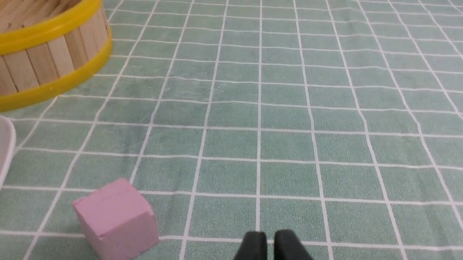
Tell me how far into the scene the pink block seen at <115, 222> sits, measured from the camera. Give it in meters. Answer: It's roughly 0.222 m from the lens.
Give your best guess for how wide the pink block seen at <115, 222> is. Give it in meters. Answer: The pink block seen at <115, 222>: about 0.044 m.
